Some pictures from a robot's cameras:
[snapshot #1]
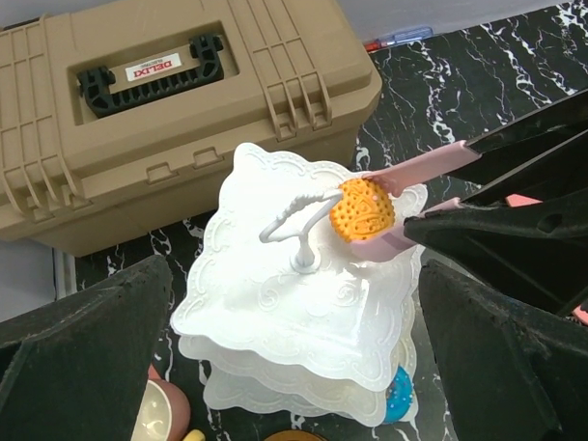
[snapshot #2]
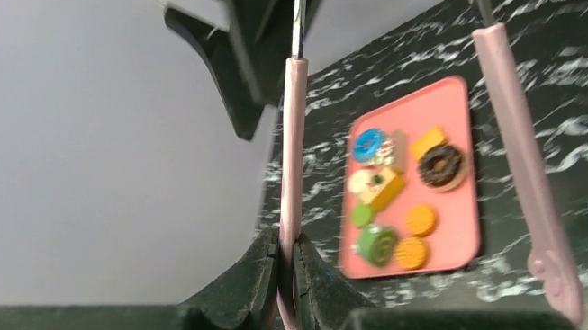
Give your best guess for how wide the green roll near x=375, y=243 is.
Looks like 5 centimeters.
